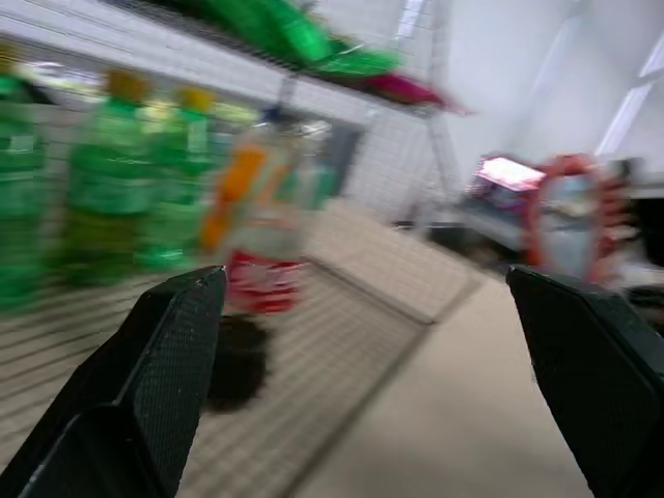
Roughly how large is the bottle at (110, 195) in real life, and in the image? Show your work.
Real span ≈ 16.5 cm
Edges: (102, 283), (122, 71)
Apparent span = √((122 - 102)² + (283 - 71)²) = 213 px
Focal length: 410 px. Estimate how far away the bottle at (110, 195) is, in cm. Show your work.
Depth = focal length × real span / apparent span = 410 × 16.5 / 213 = 31.8 cm
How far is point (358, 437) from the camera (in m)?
0.27
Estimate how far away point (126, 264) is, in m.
0.34
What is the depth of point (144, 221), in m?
0.34
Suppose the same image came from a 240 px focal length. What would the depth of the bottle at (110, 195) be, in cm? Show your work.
Depth = focal length × real span / apparent span = 240 × 16.5 / 213 = 18.6 cm
